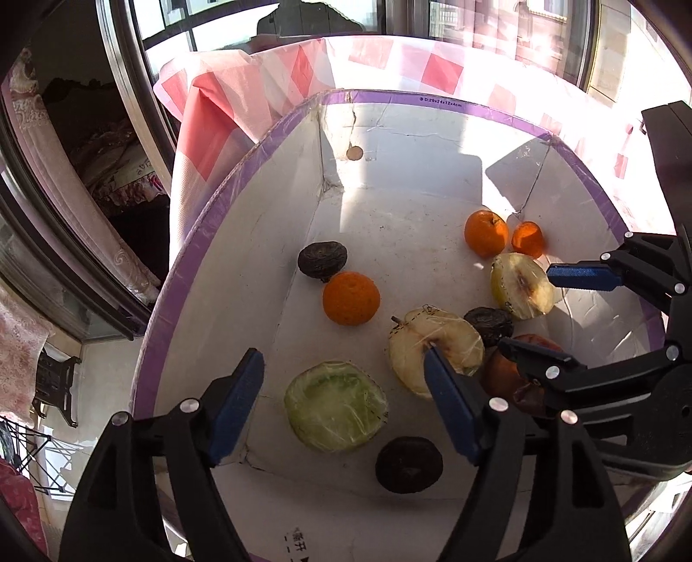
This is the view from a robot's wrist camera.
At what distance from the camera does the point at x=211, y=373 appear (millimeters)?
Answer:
~124 mm
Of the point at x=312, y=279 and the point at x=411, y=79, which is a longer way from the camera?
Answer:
the point at x=411, y=79
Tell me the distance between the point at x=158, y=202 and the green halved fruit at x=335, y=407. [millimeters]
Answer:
~1660 mm
